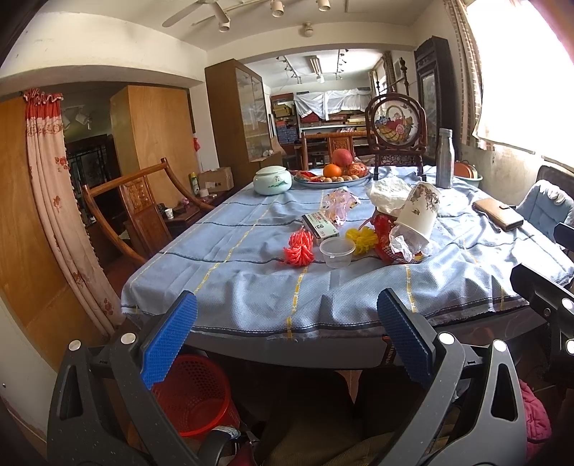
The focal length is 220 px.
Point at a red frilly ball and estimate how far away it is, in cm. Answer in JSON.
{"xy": [299, 249], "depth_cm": 34.6}
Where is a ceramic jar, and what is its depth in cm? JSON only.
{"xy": [271, 181], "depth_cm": 73.6}
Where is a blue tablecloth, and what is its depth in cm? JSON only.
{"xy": [233, 286], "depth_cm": 29.5}
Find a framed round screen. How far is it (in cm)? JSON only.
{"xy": [396, 131], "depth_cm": 75.3}
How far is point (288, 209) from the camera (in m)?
0.608
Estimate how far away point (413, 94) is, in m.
1.961
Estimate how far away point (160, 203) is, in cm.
193.7
